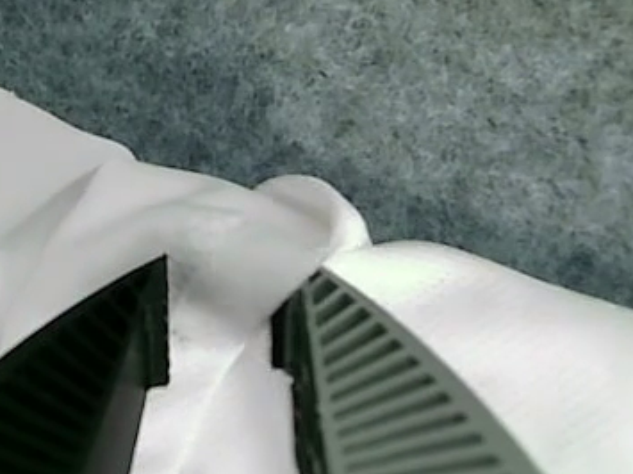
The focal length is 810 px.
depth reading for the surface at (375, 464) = 8.8cm.
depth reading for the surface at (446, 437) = 9.3cm.
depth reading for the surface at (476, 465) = 8.9cm.
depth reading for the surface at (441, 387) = 10.1cm.
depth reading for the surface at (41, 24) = 12.1cm.
